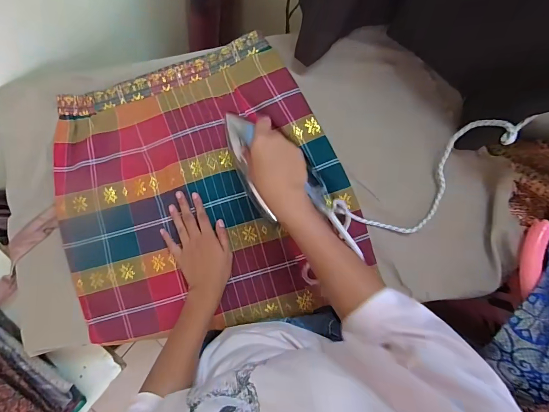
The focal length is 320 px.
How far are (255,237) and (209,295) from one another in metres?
0.12

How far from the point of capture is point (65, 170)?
492 millimetres

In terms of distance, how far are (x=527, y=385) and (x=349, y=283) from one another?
0.29m

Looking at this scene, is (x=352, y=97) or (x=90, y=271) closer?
(x=90, y=271)

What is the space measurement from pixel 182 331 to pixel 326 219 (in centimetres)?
24.4

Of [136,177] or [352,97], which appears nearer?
[136,177]

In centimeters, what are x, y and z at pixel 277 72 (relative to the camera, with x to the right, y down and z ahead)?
(0.3, -21.6, 51.6)

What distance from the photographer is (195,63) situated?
514 mm

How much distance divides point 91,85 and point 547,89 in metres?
0.64

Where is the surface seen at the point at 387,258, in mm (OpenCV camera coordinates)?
(175, 83, 521)

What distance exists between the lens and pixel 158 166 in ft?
1.71

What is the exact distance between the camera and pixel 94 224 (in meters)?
0.50

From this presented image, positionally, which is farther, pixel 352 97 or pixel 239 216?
pixel 352 97

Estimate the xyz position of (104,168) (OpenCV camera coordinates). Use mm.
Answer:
(-293, -65, 514)

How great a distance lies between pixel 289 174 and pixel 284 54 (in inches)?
9.60

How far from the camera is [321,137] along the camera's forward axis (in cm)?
52.5

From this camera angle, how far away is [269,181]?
0.41 metres

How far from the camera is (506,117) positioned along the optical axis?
1.375 ft

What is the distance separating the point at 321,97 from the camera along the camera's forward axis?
23.86 inches

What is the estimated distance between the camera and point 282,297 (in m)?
0.51

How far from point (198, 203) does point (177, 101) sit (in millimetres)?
178
